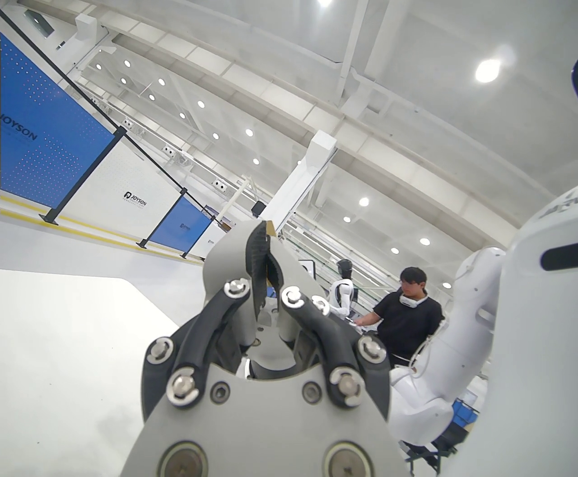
Roughly how much farther back than the surface at [479, 301] is the surface at [158, 295]? [metres] Leave out the unit.
1.91
Estimate the camera's range to the surface at [99, 180]. [metres] Leave out the unit.
2.16
Could you estimate how far the surface at [163, 39] is from the camera? [metres] Leave out the unit.
5.56
